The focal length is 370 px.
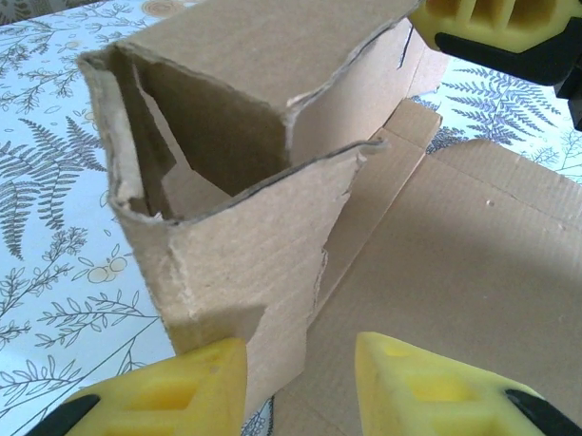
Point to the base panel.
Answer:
(481, 264)

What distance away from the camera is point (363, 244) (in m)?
0.213

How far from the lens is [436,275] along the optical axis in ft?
0.677

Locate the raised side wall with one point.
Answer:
[234, 264]

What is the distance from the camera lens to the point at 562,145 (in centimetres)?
29.2

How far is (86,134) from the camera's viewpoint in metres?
0.242

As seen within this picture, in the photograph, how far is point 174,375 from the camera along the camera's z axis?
0.072 meters

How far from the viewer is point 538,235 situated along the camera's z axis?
0.760 ft

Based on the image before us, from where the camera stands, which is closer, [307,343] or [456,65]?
[307,343]

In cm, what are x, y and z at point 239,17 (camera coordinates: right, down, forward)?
(-1.0, -3.8, 6.9)

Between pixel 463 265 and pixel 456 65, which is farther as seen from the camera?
pixel 456 65

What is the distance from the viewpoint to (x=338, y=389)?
0.165 metres

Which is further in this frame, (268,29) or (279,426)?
(279,426)

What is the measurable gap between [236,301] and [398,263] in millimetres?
149

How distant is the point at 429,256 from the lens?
214mm

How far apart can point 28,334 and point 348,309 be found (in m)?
0.149

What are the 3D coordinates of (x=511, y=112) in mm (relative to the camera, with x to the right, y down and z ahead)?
(188, -90, 312)

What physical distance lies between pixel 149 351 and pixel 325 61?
153mm

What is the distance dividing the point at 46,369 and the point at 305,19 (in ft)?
0.566
